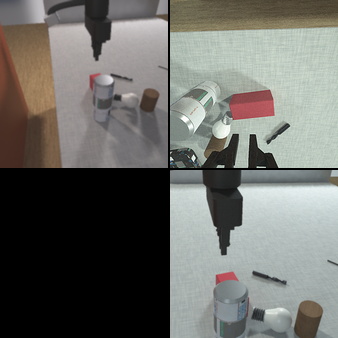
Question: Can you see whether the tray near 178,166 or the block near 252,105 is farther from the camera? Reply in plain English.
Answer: Between the tray near 178,166 and the block near 252,105, the greater distance from the camera belongs to the tray.

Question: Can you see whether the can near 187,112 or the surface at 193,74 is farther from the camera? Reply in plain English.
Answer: Between the can near 187,112 and the surface at 193,74, the greater distance from the camera belongs to the surface at 193,74.

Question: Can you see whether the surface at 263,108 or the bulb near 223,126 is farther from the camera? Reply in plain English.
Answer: Between the surface at 263,108 and the bulb near 223,126, the greater distance from the camera belongs to the bulb near 223,126.

